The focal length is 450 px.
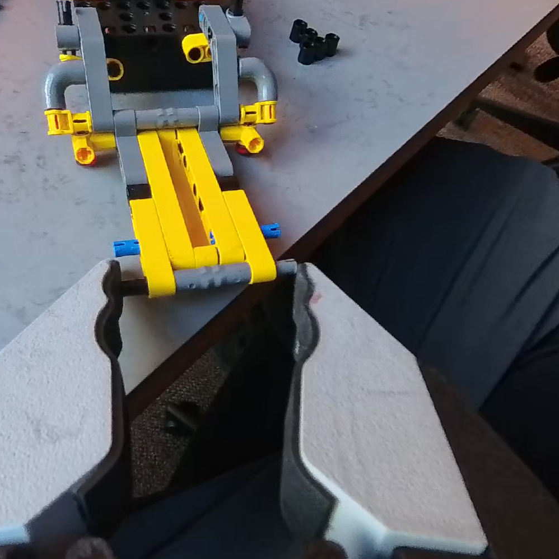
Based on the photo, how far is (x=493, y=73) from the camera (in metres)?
0.292

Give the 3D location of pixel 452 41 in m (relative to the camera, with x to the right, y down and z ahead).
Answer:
(0.091, -0.132, 0.283)

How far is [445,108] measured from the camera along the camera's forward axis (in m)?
0.249

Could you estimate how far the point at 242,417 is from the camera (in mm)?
295

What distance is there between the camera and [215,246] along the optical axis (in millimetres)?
141

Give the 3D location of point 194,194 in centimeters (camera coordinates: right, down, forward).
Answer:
(-3.3, -3.0, 16.0)

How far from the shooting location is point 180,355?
14.3 cm

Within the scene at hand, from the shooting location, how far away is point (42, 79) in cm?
18.8

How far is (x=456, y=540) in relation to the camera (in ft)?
0.210

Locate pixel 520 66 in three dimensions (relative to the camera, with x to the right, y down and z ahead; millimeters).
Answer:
(740, -679, 1654)

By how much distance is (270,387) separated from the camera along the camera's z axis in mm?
288

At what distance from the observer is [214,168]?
0.165 metres
